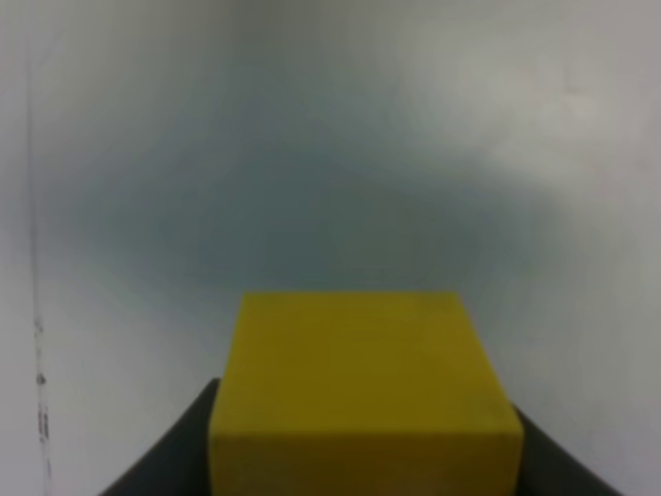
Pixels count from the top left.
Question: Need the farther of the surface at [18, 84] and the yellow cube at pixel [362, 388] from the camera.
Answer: the surface at [18, 84]

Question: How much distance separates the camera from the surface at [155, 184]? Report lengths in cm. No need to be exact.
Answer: about 17 cm

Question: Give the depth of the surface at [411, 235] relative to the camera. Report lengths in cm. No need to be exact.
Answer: about 17 cm

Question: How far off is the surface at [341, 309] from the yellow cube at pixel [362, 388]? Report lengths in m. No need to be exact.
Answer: about 0.03 m

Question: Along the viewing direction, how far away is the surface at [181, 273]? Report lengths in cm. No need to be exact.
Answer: about 18 cm

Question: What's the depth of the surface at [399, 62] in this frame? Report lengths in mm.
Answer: about 160 mm

